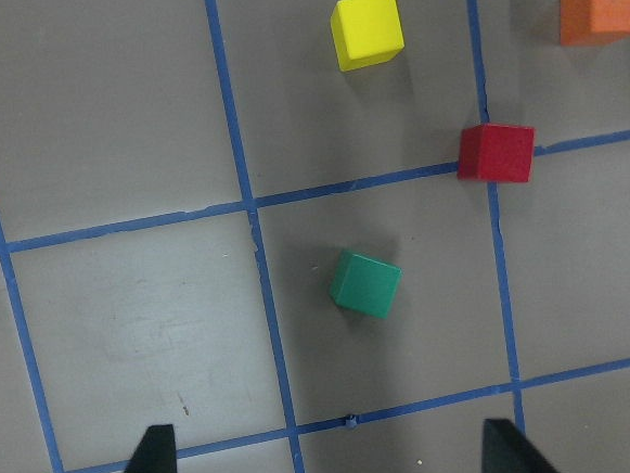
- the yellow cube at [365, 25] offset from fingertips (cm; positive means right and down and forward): (5.3, -21.9, 29.3)
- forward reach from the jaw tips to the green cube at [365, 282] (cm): 29.4
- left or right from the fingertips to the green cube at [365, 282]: right
